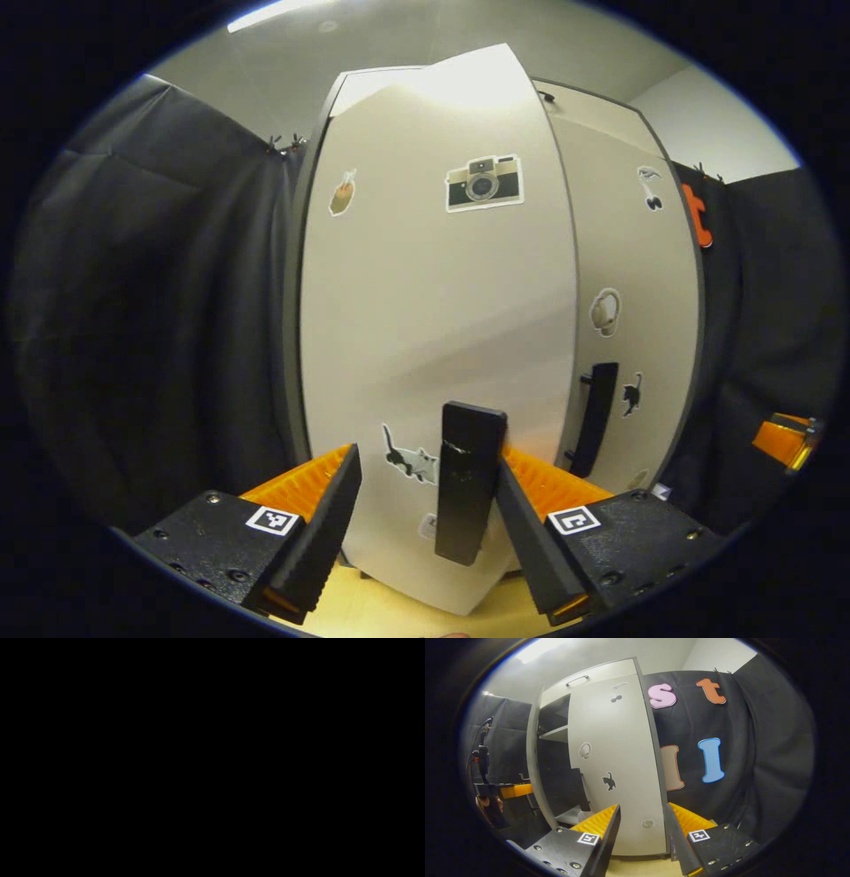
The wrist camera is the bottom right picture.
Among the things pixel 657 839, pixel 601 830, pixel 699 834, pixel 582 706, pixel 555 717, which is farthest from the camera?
pixel 555 717

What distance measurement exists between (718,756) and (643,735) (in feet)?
1.718

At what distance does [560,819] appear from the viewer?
0.442 meters

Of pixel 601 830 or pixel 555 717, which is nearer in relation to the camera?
pixel 601 830

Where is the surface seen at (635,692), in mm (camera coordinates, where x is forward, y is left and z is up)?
(335, 9, 243)

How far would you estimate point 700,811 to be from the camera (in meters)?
0.651

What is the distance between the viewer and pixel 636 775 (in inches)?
13.04

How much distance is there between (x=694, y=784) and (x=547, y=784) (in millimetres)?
850

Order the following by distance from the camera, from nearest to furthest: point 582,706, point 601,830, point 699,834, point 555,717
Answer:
point 699,834 → point 601,830 → point 582,706 → point 555,717

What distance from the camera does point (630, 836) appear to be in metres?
0.336

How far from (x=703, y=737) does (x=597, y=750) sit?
23.09 inches

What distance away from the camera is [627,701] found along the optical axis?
339 mm

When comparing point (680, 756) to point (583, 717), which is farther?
point (680, 756)

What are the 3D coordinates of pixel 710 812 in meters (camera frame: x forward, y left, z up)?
(0.627, -0.517, -0.448)

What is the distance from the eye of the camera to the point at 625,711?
0.339 m

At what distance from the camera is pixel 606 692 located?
354 mm

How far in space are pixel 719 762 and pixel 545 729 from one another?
1.028 metres

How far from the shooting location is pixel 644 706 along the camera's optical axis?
32.8 centimetres

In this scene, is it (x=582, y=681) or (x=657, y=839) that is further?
(x=582, y=681)

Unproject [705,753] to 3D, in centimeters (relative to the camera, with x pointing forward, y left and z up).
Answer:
(60.6, -40.1, 2.5)

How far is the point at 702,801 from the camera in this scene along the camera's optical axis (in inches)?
24.97

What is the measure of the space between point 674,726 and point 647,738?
441 millimetres

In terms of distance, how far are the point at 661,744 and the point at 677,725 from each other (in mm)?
170
